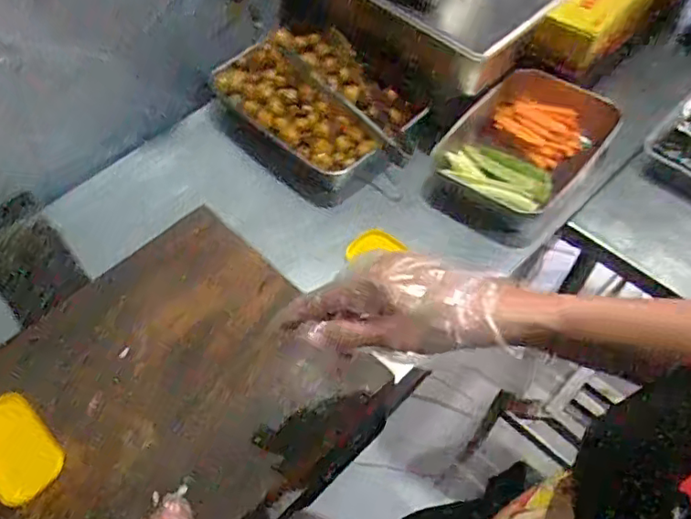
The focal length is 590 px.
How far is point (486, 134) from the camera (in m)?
0.679
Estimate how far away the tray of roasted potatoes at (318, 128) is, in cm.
75.0
